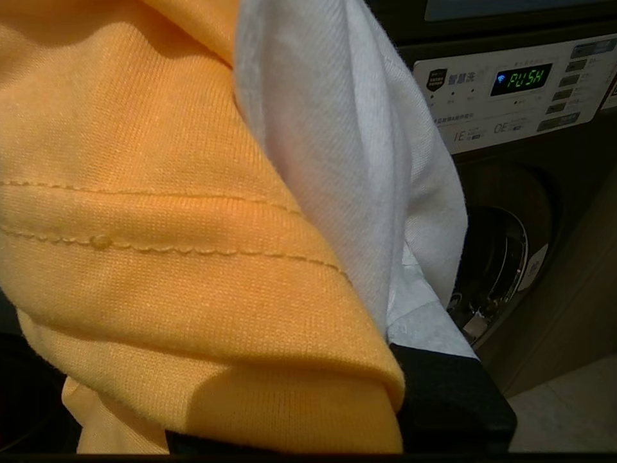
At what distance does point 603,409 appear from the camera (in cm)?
121.9

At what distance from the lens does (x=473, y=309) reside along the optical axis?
2.651ft

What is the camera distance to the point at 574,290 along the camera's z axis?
891mm

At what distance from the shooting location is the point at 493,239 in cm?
70.6

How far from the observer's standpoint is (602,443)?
44.78 inches

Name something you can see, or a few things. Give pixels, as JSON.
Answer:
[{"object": "orange garment", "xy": [155, 256]}, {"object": "white garment", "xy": [354, 160]}]

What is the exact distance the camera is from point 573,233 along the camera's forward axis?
754 millimetres

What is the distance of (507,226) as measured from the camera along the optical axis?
0.68 metres

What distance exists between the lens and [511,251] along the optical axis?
2.371 feet

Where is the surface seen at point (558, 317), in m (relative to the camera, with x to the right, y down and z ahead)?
(0.542, 0.188, 0.936)

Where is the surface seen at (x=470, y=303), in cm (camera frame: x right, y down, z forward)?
(30.1, 13.5, 79.6)
